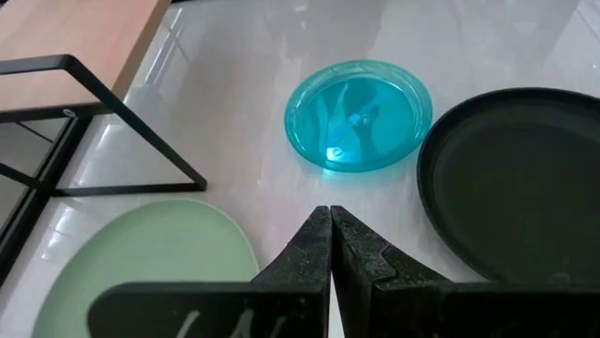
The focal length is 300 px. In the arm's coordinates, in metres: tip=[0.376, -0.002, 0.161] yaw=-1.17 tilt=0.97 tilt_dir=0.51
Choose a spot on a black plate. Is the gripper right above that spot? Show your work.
Black plate: pixel (509, 158)
Going straight down, the gripper lands at: (349, 309)
Offset right in the image ≈ 0.155 m
Offset up in the image ≈ 0.119 m
Image right, in the arm's axes = (cos(yaw), sin(yaw)) = (cos(-1.17), sin(-1.17)) = (0.390, -0.921)
Image up, in the arm's axes = (-sin(yaw), cos(yaw)) = (0.921, 0.390)
Move = offset right × image right + offset up × image up = 0.155 × (0.390, -0.921) + 0.119 × (0.921, 0.390) = (0.170, -0.096) m
New position = tip + move = (0.376, -0.002) + (0.170, -0.096) = (0.546, -0.098) m
Distance to move = √(0.170² + (-0.096)²) = 0.195 m
Lined up (within 0.02 m)? 0.195 ≥ 0.02, so no
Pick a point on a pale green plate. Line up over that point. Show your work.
Pale green plate: pixel (173, 242)
Going straight down, the gripper lands at: (349, 309)
Offset right in the image ≈ -0.166 m
Offset up in the image ≈ 0.067 m
Image right, in the arm's axes = (cos(yaw), sin(yaw)) = (cos(-1.17), sin(-1.17)) = (0.390, -0.921)
Image up, in the arm's axes = (-sin(yaw), cos(yaw)) = (0.921, 0.390)
Move = offset right × image right + offset up × image up = -0.166 × (0.390, -0.921) + 0.067 × (0.921, 0.390) = (-0.003, 0.179) m
New position = tip + move = (0.376, -0.002) + (-0.003, 0.179) = (0.373, 0.177) m
Distance to move = √((-0.003)² + 0.179²) = 0.179 m
Lined up already (within 0.02 m)? 0.179 ≥ 0.02, so no
